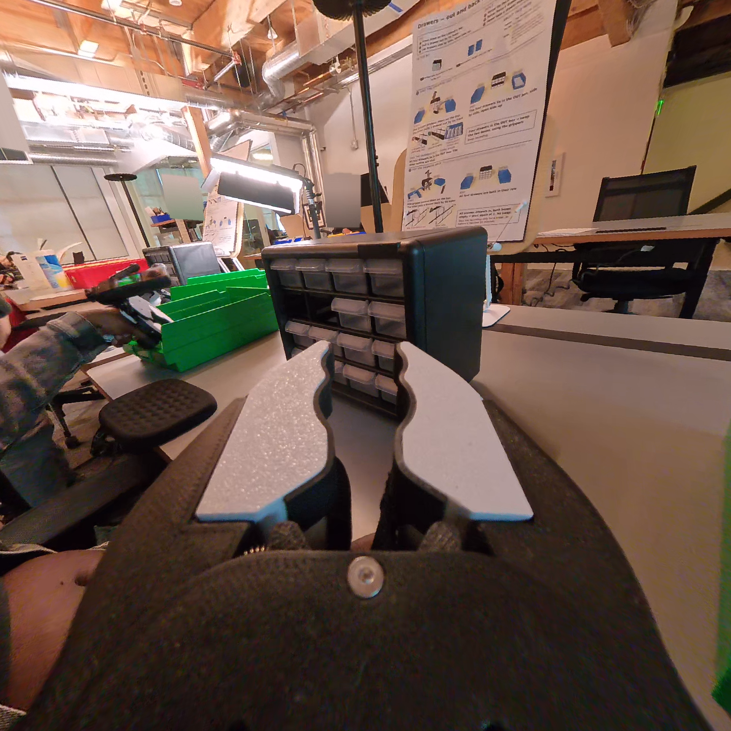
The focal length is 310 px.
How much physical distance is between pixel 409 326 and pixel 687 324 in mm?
601

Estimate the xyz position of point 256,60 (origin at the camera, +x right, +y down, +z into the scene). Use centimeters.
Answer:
(-171.1, -476.9, 479.3)

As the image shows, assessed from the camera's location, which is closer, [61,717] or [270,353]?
[61,717]

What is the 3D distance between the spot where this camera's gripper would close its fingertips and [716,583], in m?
0.283

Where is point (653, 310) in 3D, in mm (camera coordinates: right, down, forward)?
(2284, -434, 2435)

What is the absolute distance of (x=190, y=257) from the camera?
44.69 inches

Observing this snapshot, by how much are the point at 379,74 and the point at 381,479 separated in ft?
20.135

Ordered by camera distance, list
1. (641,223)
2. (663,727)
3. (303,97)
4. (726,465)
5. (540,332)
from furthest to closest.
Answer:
(303,97), (641,223), (540,332), (726,465), (663,727)

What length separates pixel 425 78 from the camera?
2.139 feet

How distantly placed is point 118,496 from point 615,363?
2.519ft

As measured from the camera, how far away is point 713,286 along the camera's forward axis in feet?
9.417

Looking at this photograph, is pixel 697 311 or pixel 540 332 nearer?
pixel 540 332

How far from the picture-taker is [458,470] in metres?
0.072

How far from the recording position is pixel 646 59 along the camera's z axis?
449.4cm

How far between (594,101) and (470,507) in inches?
286.77

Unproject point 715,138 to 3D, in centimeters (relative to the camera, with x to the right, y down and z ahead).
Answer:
(495.3, -321.5, 433.4)

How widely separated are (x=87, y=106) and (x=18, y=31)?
1393mm

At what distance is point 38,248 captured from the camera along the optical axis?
16.259 feet

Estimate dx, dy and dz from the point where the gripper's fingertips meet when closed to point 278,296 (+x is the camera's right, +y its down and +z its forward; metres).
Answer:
(-0.131, -0.095, 0.317)

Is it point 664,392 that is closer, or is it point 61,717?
point 61,717

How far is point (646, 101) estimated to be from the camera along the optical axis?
4626 mm

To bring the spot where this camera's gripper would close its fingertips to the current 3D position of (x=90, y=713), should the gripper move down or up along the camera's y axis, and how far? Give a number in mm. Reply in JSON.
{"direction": "down", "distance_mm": 50}

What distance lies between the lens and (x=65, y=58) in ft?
10.826

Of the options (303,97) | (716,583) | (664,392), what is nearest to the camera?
(716,583)

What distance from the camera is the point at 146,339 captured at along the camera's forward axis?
59.4cm

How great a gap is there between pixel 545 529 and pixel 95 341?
708 millimetres

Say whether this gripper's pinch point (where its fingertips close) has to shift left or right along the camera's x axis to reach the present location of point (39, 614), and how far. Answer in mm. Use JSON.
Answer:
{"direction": "left", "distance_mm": 233}
